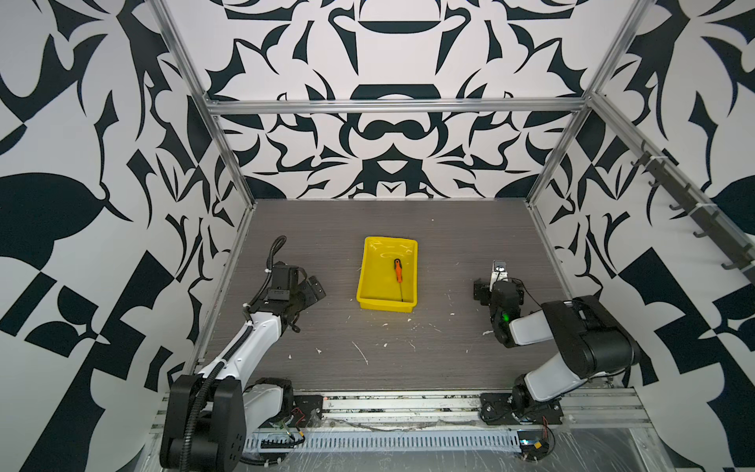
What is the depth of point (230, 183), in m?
1.147
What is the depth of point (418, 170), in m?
1.185
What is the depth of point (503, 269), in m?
0.830
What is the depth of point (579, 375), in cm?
47.5
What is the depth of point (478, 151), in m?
1.118
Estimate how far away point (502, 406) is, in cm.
75.1
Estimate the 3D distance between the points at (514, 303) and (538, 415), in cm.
25.6
